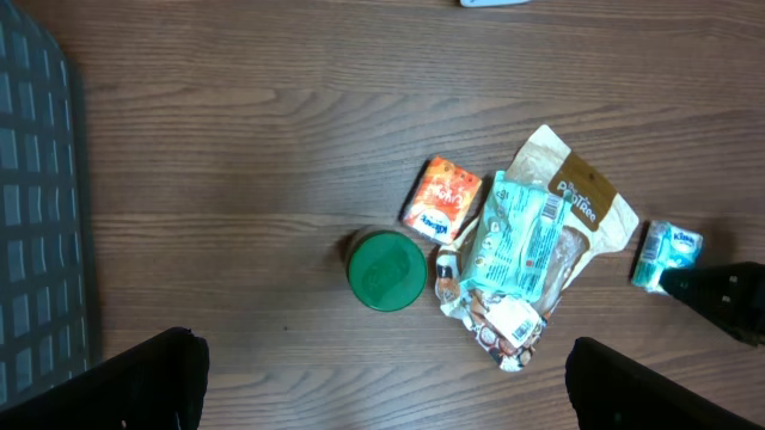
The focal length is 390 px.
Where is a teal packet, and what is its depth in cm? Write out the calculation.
Location: (524, 213)
Edge pixels: (498, 292), (534, 186)
Span in the image = sqrt((534 - 498)^2 + (292 - 186)^2) = 112 px
Real span: about 10.8 cm
Distance from the camera = focal length * real span / span in the image = 390 * 10.8 / 112 = 37.6 cm
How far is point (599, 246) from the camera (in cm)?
41.0
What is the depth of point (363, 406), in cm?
40.7
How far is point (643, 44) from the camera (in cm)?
42.9
